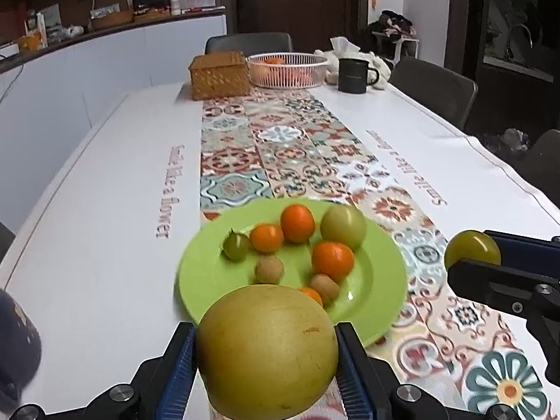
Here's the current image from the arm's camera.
Prompt: With fake shallow focus locked on the nearest part of the scene, which of the black mug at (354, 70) or the large yellow round fruit at (266, 345) would look softer?
Response: The black mug

Prompt: If the black mug is dragged toward the large yellow round fruit at (266, 345), which side of the black mug leads, right or left?
Response: Left

Prompt: With only rightward moves allowed in the camera's view, which of the large yellow round fruit at (266, 345) or the black mug should be moved to close the gap between them?
Response: The large yellow round fruit

Prompt: If a point cloud filter discards everything nearer than a cutoff distance, which of the large yellow round fruit at (266, 345) or the black mug could survive while the other is cut?
Response: The black mug

Prompt: Scanning this photo from bottom to top, which of the large yellow round fruit at (266, 345) or the black mug do you reach last?
Response: The black mug

Prompt: If the green plate at (371, 298) gets towed away from the middle of the image, which side goes last, right or left?
Response: Left

